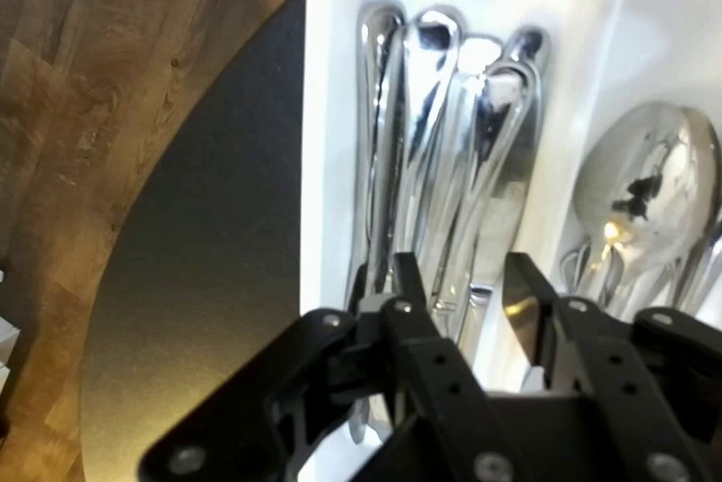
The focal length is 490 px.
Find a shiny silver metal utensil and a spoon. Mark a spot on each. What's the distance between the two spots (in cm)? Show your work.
Shiny silver metal utensil: at (644, 198), depth: about 20.0 cm
Spoon: at (386, 22), depth: about 19.5 cm
Offset in the image plane: about 12.6 cm
Depth offset = 20.0 - 19.5 = 0.5 cm
Total distance = sqrt(offset in the image plane^2 + depth offset^2) = sqrt(12.6^2 + 0.5^2) = 12.6 cm
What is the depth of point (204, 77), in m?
1.058
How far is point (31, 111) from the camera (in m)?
1.184
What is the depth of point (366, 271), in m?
0.233
